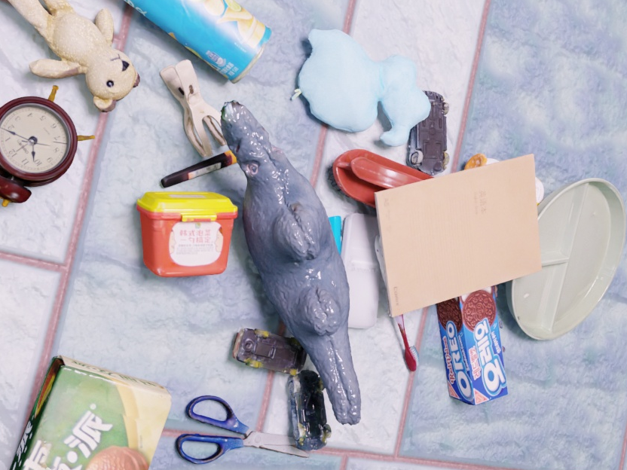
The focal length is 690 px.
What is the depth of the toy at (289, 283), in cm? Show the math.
Edge pixels: (239, 103), (348, 425)
True size across the line of sight ≈ 35.4 cm
Size in pixels = sqrt((348 - 239)^2 + (425 - 103)^2) = 340 px
Distance from the camera = focal length * true size / size in pixels = 690 * 35.4 / 340 = 71.8 cm
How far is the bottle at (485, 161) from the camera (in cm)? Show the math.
Edge pixels: (469, 158), (544, 193)
True size across the line of sight ≈ 10.6 cm
Size in pixels = sqrt((544 - 469)^2 + (193 - 158)^2) = 83 px
Distance from the camera = focal length * true size / size in pixels = 690 * 10.6 / 83 = 88.1 cm
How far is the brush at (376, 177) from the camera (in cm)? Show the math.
Edge pixels: (332, 166), (432, 177)
True size across the line of sight ≈ 11.7 cm
Size in pixels = sqrt((432 - 332)^2 + (177 - 166)^2) = 101 px
Distance from the camera = focal length * true size / size in pixels = 690 * 11.7 / 101 = 79.9 cm
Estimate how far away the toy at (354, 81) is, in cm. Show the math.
Edge pixels: (302, 65), (427, 116)
True size across the line of sight ≈ 15.6 cm
Size in pixels = sqrt((427 - 302)^2 + (116 - 65)^2) = 135 px
Distance from the camera = focal length * true size / size in pixels = 690 * 15.6 / 135 = 79.7 cm
